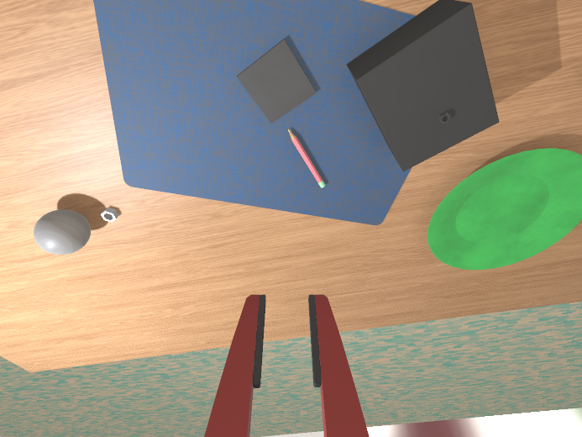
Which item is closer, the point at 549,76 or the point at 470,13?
the point at 470,13

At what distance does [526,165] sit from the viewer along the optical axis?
1.329 ft

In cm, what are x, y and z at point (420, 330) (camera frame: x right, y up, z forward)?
(100.8, -87.3, 230.1)

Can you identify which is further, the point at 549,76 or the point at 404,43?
the point at 549,76

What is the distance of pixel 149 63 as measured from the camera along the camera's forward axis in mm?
327

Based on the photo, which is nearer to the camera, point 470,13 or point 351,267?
point 470,13

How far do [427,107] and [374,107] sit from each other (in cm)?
5.4

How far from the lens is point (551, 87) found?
0.349 metres

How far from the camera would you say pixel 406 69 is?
275 mm

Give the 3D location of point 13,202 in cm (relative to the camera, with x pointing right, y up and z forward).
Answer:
(-41.6, 2.5, 44.7)

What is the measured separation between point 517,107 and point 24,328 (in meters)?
1.003

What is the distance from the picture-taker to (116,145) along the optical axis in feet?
1.281

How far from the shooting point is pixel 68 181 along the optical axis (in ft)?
1.392

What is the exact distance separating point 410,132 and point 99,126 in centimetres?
37.4

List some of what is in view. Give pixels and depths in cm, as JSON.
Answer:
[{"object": "tile", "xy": [276, 81], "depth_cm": 33.6}, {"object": "ball", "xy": [62, 232], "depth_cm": 41.4}, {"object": "box", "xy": [427, 82], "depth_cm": 28.3}, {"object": "pencil", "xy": [306, 159], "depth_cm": 39.7}, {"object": "plate", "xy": [512, 208], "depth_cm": 46.2}, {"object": "nut", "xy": [108, 217], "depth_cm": 46.1}]

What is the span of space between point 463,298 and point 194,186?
0.579 metres

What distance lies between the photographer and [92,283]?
0.571 metres

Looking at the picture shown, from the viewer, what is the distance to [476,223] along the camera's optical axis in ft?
1.574
